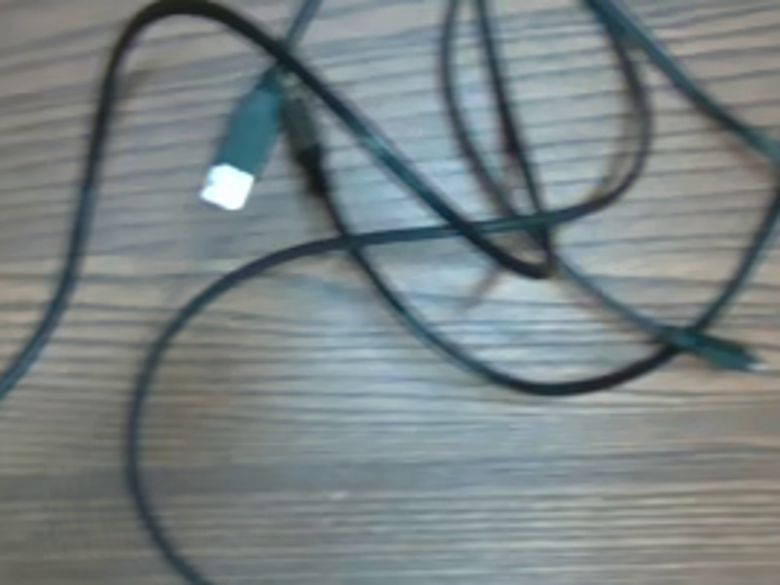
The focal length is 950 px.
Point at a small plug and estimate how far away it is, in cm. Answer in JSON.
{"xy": [251, 135], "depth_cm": 31.8}
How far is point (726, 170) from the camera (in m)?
0.348
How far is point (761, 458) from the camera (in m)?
0.361
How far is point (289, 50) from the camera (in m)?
0.321
